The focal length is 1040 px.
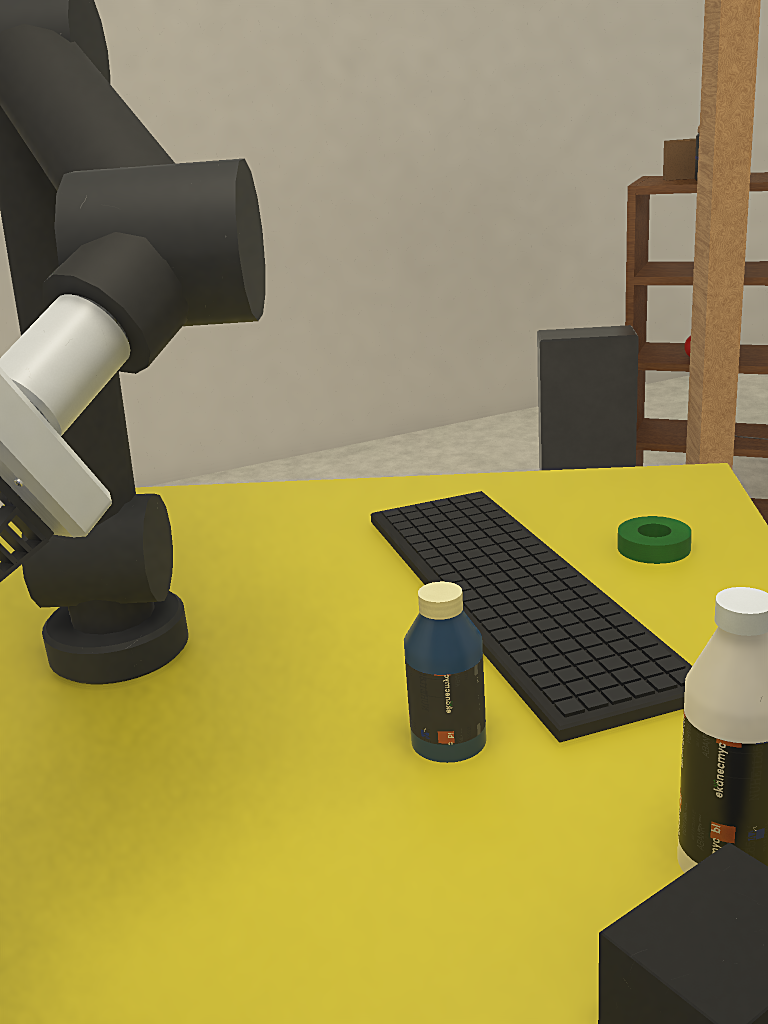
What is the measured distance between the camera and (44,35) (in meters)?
0.710

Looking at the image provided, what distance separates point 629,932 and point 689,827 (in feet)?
0.411

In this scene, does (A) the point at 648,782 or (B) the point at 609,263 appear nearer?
(A) the point at 648,782

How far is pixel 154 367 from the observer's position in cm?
350.0

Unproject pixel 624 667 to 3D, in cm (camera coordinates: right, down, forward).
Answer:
(18.3, 11.8, 79.4)

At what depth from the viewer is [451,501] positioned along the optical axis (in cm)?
111.9

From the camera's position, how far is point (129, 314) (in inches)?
21.52

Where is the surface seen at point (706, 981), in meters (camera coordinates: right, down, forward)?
(0.142, 0.207, 0.460)

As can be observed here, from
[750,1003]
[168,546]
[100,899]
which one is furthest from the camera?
[168,546]

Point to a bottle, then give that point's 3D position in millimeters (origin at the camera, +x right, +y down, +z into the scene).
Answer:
[727,735], at (183, 119, 555)

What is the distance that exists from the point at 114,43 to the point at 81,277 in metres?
2.956

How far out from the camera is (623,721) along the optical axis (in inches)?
29.48

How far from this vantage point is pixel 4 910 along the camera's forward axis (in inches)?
24.67

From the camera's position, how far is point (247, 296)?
1.900 ft

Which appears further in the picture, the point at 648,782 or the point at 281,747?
the point at 281,747

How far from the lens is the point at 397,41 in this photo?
344.7 cm

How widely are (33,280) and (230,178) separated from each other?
0.278m

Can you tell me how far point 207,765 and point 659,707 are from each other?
0.328m
